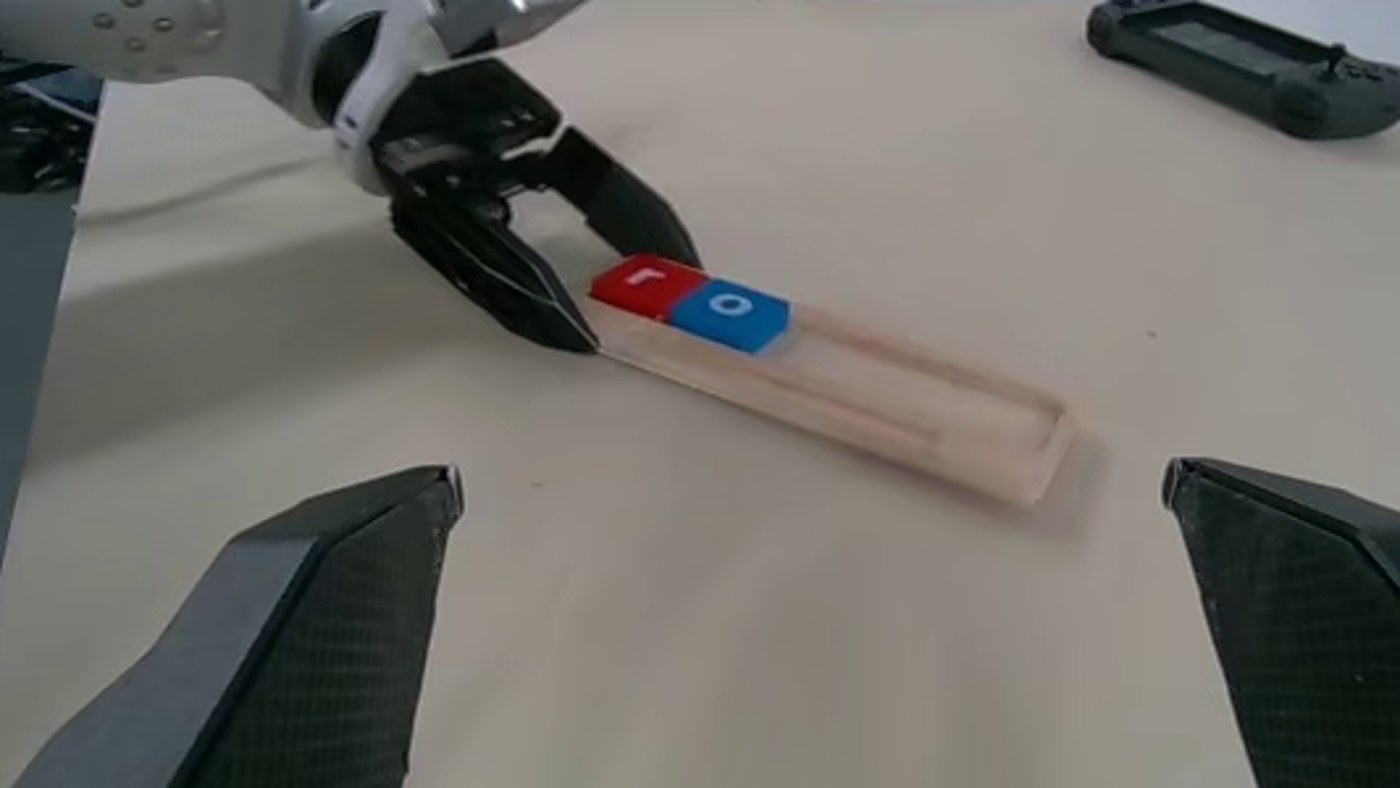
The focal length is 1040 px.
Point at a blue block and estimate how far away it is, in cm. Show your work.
Pixel: (739, 316)
Endpoints: (683, 298), (783, 332)
Span in the image = sqrt((783 - 683)^2 + (332 - 298)^2) = 106 px
Real span ≈ 3.6 cm
Distance = focal length * real span / span in the image = 1040 * 3.6 / 106 = 35.3 cm
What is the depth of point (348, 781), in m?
0.07
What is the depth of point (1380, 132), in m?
0.64
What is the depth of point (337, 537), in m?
0.08
